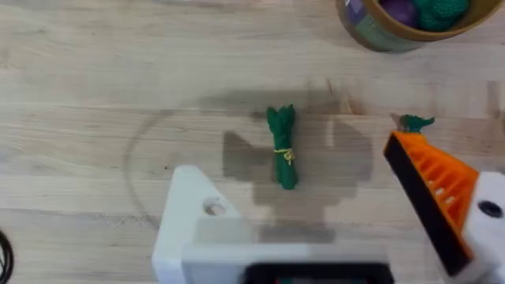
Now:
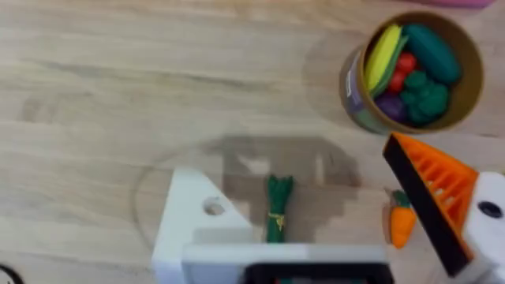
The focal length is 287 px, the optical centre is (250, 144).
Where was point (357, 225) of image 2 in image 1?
[360, 157]
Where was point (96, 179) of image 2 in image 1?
[67, 127]
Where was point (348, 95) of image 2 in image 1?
[346, 3]
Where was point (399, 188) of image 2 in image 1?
[408, 113]
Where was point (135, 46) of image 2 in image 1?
out of view
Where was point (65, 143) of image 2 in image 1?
[27, 89]
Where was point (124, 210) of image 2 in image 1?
[101, 158]
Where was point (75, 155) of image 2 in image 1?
[39, 102]
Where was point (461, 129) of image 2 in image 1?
[483, 39]
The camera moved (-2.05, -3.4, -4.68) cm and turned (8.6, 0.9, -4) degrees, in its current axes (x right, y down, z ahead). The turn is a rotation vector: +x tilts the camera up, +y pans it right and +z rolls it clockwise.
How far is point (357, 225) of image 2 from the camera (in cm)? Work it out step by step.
In image 1: (360, 157)
Lens distortion: small
With the camera's turn undone = (360, 157) rotated by (-8.6, -0.9, 4) degrees = (354, 208)
Shift in y = 208 - 225 = -17 px
Pixels from centre = 208 - 144 = 64 px
Depth = (focal length * move down - pixels from centre * move ahead) / shift = (287 * (-3.4) - 64 * (-4.68)) / (-17) = (-975.8 - (-299.52)) / (-17) = -676.28 / (-17) = 39.8 cm
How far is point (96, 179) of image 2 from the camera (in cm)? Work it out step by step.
In image 1: (67, 127)
Lens distortion: small
With the camera's turn undone = (67, 127) rotated by (-8.6, -0.9, 4) degrees = (61, 157)
Shift in x = 61 - 96 = -35 px
Pixels from centre = 61 - 250 = -189 px
Depth = (focal length * move right - pixels from centre * move ahead) / shift = (287 * (-2.05) - (-189) * (-4.68)) / (-35) = (-588.35 - 884.52) / (-35) = -1472.87 / (-35) = 42.1 cm
